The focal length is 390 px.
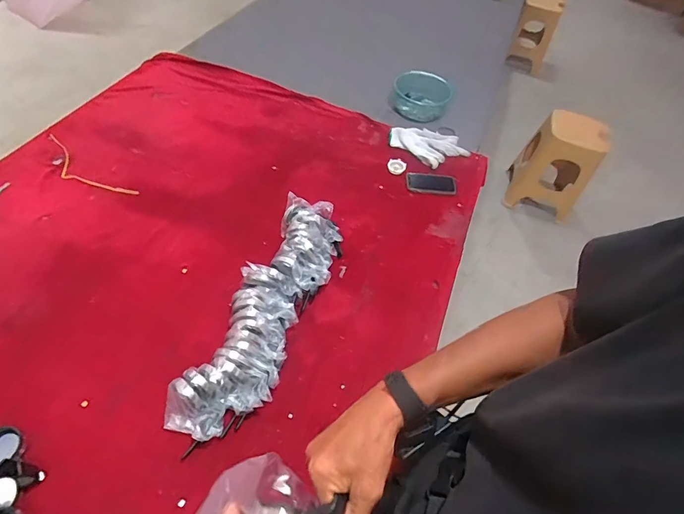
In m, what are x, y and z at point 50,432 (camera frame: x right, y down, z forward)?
(-0.534, 0.321, 0.718)

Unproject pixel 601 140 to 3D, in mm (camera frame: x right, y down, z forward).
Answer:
(1364, -611, 2060)

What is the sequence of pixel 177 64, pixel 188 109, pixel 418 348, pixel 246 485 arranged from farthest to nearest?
pixel 177 64
pixel 188 109
pixel 418 348
pixel 246 485

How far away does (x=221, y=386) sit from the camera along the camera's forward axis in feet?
2.400

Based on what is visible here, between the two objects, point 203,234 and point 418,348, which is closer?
point 418,348

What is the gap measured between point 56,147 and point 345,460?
128.5cm

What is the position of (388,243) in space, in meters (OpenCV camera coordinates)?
(0.127, -0.035, 1.058)

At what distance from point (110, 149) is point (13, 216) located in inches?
12.89

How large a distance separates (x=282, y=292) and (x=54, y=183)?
77.4 centimetres

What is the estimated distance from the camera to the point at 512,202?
88.44 inches

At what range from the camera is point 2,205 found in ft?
3.411

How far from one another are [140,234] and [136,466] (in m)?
0.576

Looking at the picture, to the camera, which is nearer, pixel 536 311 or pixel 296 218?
pixel 536 311

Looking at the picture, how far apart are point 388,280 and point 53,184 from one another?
974mm

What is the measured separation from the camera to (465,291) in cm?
197.3

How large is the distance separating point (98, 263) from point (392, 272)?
0.738 m

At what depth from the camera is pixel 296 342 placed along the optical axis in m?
0.845

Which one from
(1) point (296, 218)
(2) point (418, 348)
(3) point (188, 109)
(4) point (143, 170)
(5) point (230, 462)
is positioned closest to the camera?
(5) point (230, 462)

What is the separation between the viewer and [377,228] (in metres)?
1.085

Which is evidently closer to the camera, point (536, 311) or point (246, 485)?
point (246, 485)

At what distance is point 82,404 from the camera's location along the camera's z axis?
0.750 m

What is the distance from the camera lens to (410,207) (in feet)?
3.721

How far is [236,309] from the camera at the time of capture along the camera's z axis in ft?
2.729
